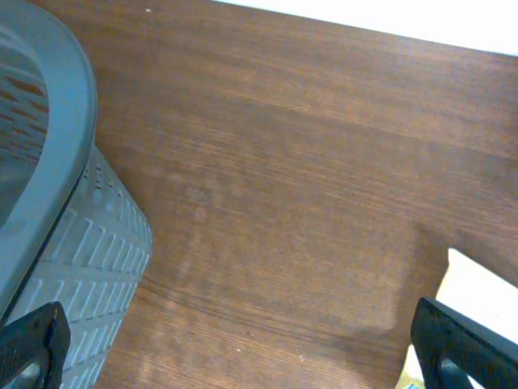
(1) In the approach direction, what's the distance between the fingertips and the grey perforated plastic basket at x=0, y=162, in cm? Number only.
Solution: 31.1
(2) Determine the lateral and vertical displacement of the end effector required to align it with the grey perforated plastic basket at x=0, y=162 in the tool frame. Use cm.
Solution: left by 28.5; down by 7.3
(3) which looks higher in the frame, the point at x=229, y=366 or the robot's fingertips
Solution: the robot's fingertips
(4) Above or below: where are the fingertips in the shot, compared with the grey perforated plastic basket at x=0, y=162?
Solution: below
